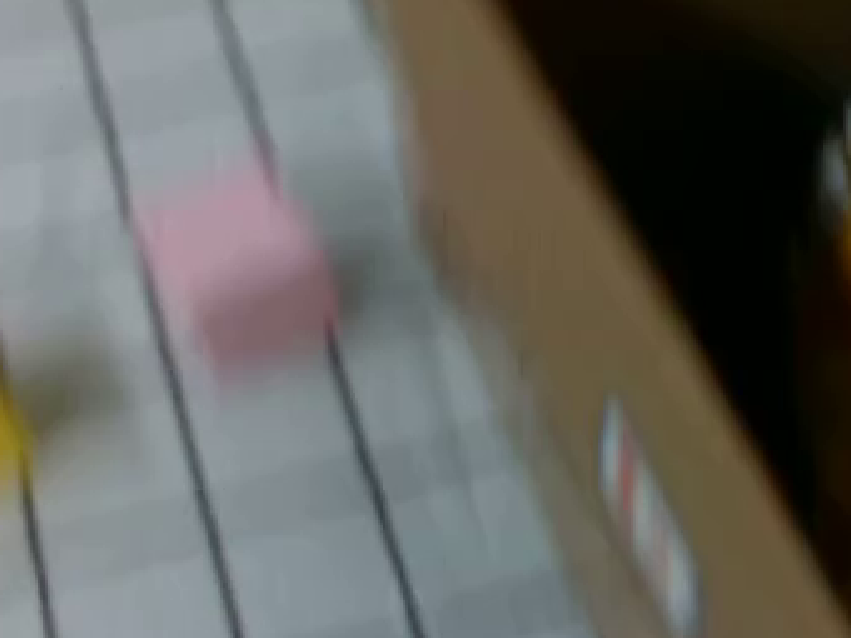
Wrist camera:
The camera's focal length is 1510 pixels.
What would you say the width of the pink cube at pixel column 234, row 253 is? ~3.6 cm
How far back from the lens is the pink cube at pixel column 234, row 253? ~34.6 cm
